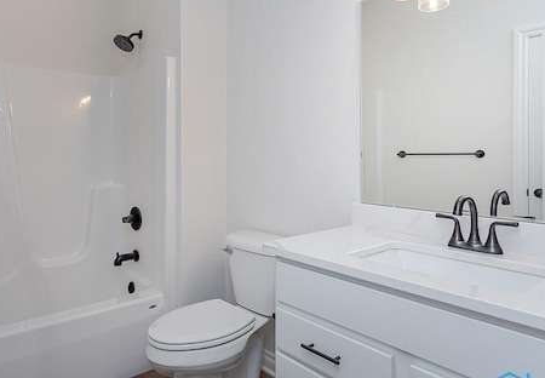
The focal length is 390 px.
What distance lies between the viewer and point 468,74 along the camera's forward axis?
1.40 metres

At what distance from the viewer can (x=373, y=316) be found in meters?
1.06

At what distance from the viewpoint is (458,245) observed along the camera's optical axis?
1329mm

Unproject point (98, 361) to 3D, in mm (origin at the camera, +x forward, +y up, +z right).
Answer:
(1842, -825, -837)

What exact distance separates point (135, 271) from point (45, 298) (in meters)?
0.52

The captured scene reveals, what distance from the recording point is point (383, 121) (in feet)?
5.34

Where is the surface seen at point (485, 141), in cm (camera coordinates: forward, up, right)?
(137, 16, 69)

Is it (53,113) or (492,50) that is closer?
(492,50)

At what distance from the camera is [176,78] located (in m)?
2.05

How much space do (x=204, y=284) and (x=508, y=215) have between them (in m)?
1.51

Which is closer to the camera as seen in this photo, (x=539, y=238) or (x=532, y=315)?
(x=532, y=315)

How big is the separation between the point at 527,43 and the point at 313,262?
95 centimetres

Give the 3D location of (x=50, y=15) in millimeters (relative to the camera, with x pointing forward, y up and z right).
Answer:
(2324, 1136, -1453)

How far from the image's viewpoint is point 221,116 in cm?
227

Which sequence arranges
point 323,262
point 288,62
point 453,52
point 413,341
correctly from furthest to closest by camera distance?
point 288,62
point 453,52
point 323,262
point 413,341

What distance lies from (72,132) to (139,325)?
1.29m

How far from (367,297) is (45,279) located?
6.35 feet

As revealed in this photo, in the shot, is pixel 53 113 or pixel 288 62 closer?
pixel 288 62

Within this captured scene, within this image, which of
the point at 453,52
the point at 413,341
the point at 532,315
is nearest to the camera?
the point at 532,315

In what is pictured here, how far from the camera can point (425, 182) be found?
4.98ft

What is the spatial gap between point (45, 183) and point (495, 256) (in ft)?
7.56

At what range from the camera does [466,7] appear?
140cm

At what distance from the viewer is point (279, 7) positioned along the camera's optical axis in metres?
1.95
